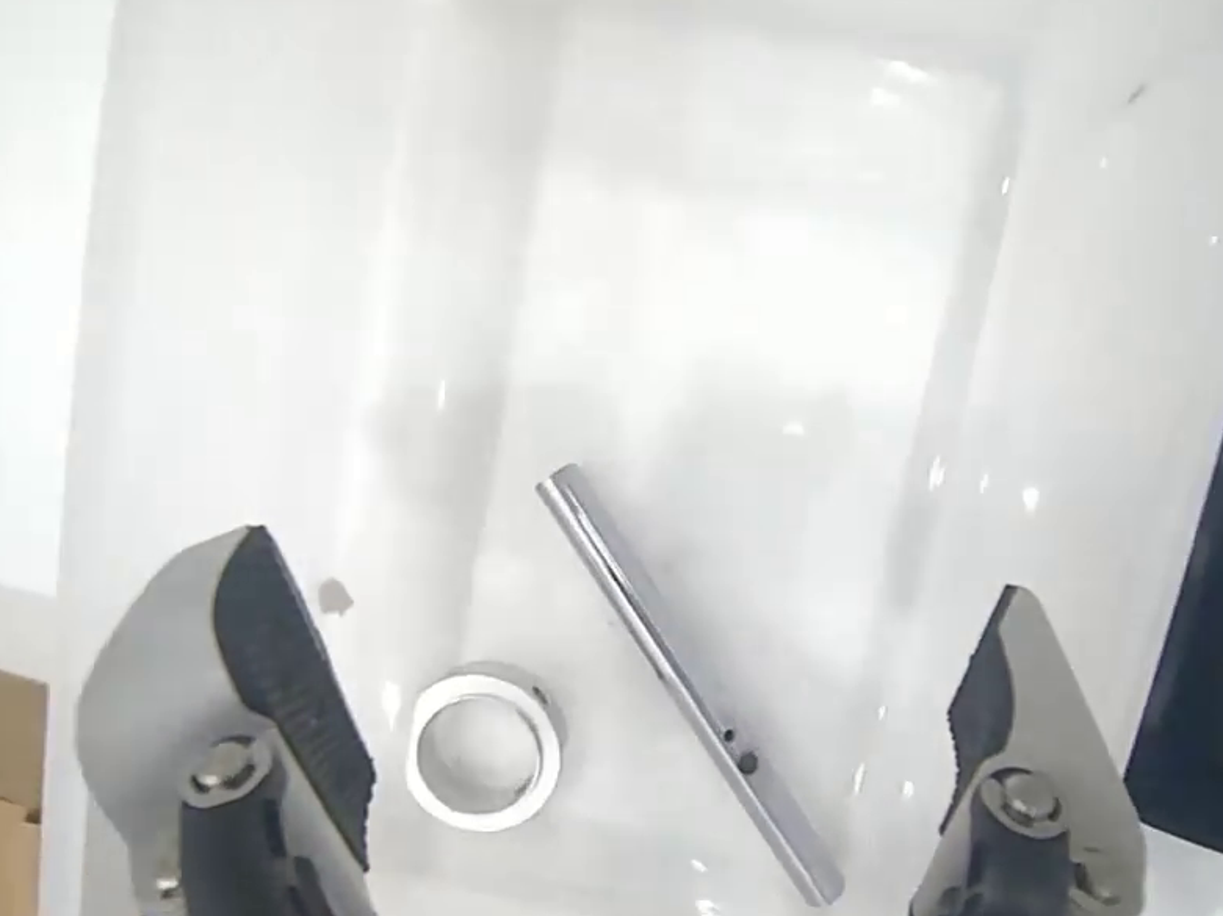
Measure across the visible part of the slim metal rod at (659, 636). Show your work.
Physical size ≈ 15.2 cm
Edges: (553, 474), (832, 900)
Apparent size = sqrt((832 - 553)^2 + (900 - 474)^2) = 509 px
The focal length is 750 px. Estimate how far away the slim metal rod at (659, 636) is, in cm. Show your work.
Depth = focal length * physical size / apparent size = 750 * 15.2 / 509 = 22.4 cm
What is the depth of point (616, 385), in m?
0.22
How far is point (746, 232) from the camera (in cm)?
20.6
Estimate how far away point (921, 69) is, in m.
0.20
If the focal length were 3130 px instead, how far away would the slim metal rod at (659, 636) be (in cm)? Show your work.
Depth = focal length * physical size / apparent size = 3130 * 15.2 / 509 = 93.5 cm
